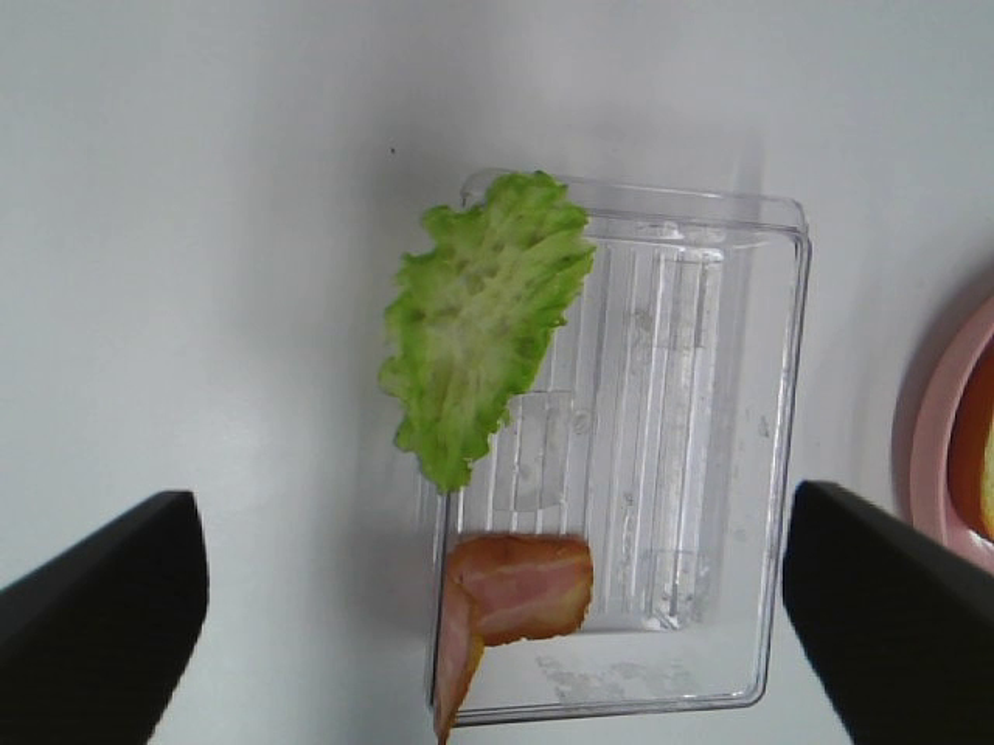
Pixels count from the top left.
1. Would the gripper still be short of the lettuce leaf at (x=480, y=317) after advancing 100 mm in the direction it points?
yes
